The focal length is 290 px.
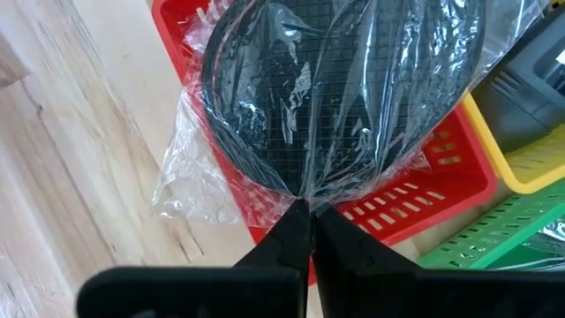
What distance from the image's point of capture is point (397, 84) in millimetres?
91

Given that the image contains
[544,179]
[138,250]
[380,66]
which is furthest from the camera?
[138,250]

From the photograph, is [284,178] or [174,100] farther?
[174,100]

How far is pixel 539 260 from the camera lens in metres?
0.169

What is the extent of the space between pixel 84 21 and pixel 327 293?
23.2cm

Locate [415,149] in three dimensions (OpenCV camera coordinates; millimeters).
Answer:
(44, -4, 97)

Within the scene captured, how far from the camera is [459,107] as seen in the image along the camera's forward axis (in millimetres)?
135

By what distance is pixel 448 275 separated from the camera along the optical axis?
3.5 cm

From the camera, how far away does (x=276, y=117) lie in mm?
98

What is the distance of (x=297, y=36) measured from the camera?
9.4 cm

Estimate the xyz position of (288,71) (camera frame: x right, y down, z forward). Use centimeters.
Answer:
(0.1, -3.0, 9.5)

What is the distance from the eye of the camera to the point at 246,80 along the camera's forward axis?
0.099 m

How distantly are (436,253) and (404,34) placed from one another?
0.465 ft

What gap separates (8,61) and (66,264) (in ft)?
0.470

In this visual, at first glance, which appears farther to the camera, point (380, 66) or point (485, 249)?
point (485, 249)

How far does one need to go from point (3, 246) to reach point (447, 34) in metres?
0.273

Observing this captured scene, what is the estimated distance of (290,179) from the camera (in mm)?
100

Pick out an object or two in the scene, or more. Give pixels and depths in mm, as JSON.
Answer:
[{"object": "red bin", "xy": [441, 191], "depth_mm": 147}]
